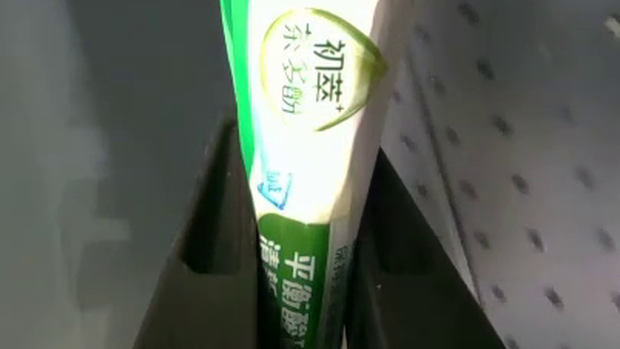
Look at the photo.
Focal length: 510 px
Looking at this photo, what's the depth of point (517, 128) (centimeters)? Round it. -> 23
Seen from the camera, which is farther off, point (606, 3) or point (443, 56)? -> point (443, 56)
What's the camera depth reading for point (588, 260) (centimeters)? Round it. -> 22
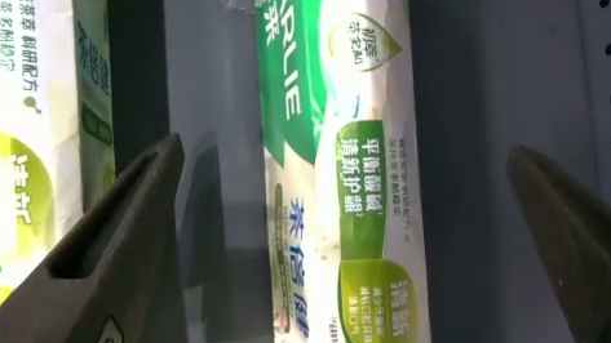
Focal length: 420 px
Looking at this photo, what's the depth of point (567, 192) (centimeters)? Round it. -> 9
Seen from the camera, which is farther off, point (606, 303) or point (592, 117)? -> point (592, 117)
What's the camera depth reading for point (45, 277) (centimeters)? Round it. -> 8
